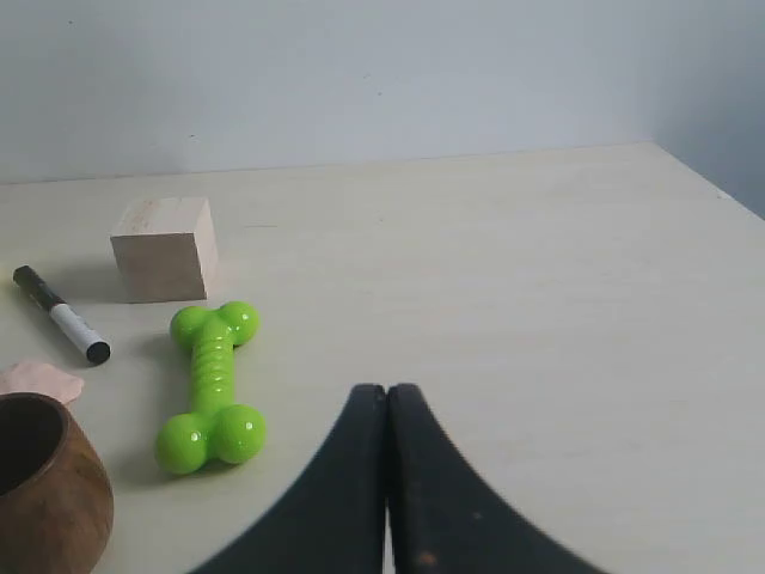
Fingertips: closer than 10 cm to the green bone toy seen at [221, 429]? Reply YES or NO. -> NO
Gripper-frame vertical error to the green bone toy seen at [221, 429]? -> down by 11.6 cm
